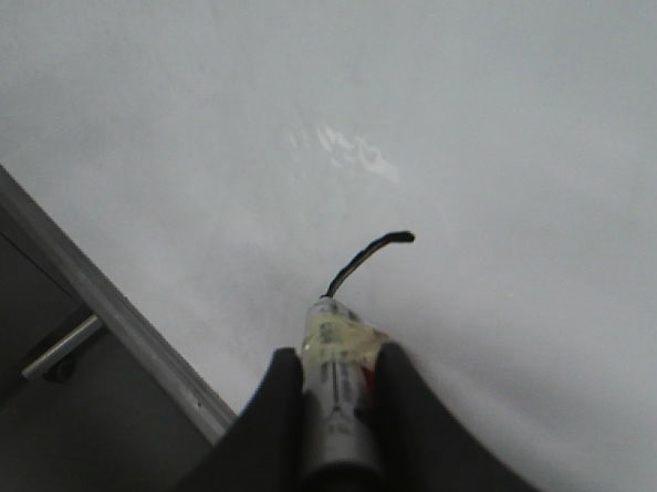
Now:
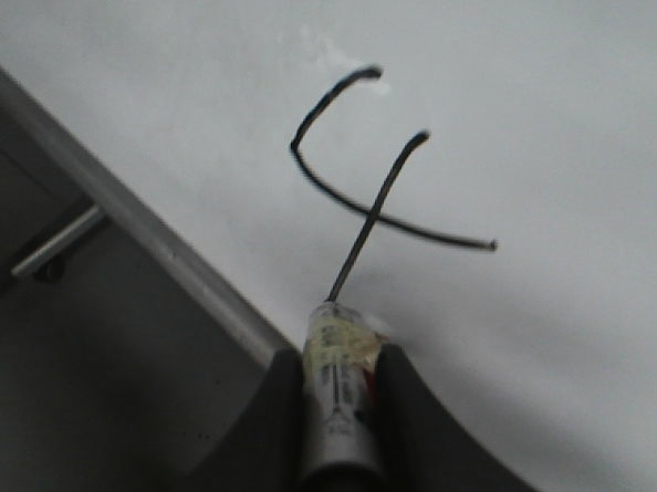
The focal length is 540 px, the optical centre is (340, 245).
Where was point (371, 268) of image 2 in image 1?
hidden
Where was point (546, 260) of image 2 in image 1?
[564, 438]
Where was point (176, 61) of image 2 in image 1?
[182, 215]
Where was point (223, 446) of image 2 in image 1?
on the gripper
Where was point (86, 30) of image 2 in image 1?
[96, 181]
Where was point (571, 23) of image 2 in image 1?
[567, 205]
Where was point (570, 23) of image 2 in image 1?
[566, 205]
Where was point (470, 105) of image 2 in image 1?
[473, 275]
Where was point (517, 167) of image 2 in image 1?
[525, 340]
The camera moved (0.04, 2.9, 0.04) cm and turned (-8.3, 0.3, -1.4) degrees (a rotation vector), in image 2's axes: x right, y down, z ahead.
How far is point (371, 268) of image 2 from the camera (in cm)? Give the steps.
In image 1: hidden, so can't triangulate
Estimated depth ≈ 19.5 cm
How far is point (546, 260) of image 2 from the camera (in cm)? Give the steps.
In image 1: (564, 438)
Lens distortion: small
Corrected for the turn = (564, 438) rotated by (8.3, -0.3, 1.4) degrees = (548, 358)
Shift in y = 358 − 260 = 98 px
Pixels from centre = 358 − 245 = 113 px
Depth = (focal length × move down − pixels from centre × move ahead) ÷ shift = (540 × 2.9 − 113 × 0.04) ÷ 98 = (1566 − 4.52) ÷ 98 = 1561.48 ÷ 98 = 15.9 cm
